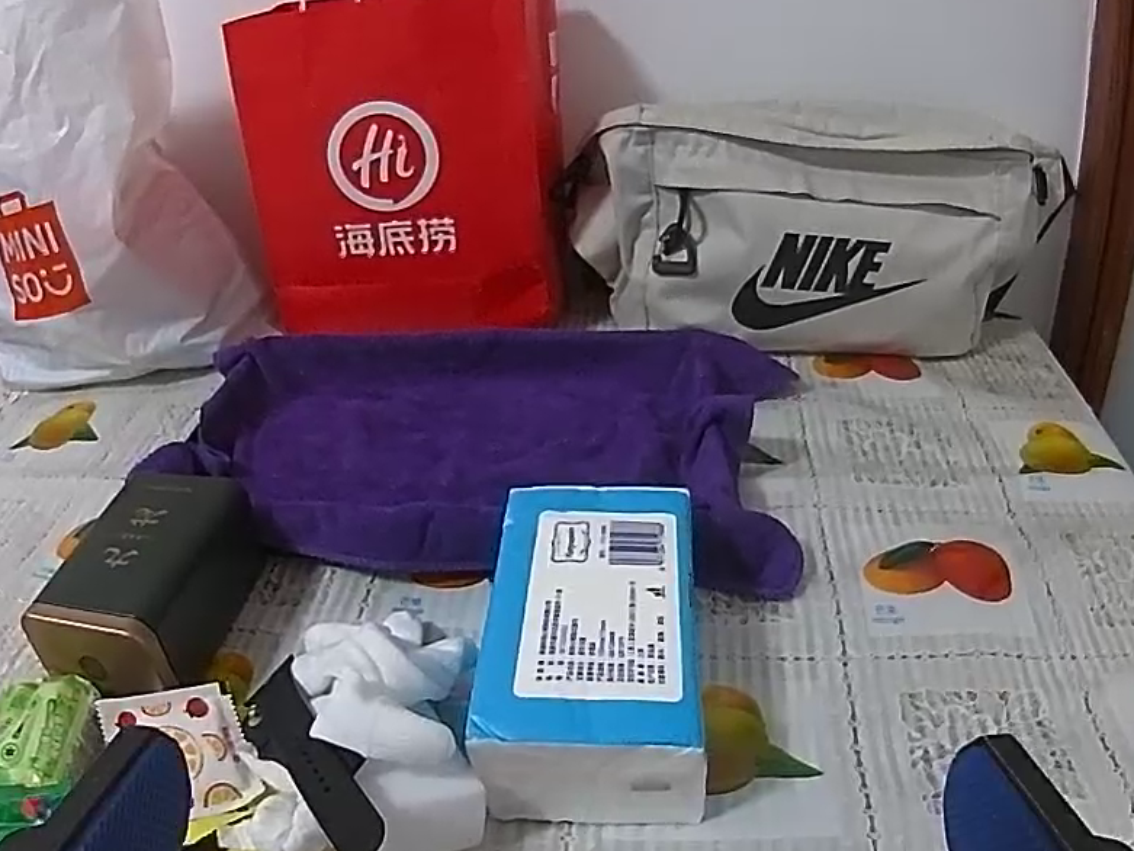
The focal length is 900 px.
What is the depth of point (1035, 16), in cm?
62.9
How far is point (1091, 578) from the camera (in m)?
0.442
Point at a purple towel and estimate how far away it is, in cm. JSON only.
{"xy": [375, 452], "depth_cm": 56.9}
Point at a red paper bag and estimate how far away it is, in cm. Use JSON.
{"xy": [400, 118], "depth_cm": 59.8}
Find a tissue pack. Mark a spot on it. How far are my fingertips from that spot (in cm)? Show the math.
Where the fingertips would meet: pixel (575, 725), depth ≈ 12.9 cm
Tissue pack: pixel (585, 707), depth ≈ 32.6 cm
Forward = object depth − fingertip depth = 32.6 − 12.9 = 19.7 cm
Right of the fingertips ≈ 0.5 cm
Down from the fingertips ≈ 4.9 cm
Distance = √(forward² + right² + down²) = √(19.7² + 0.5² + 4.9²) = 20.3 cm
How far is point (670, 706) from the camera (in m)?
0.325
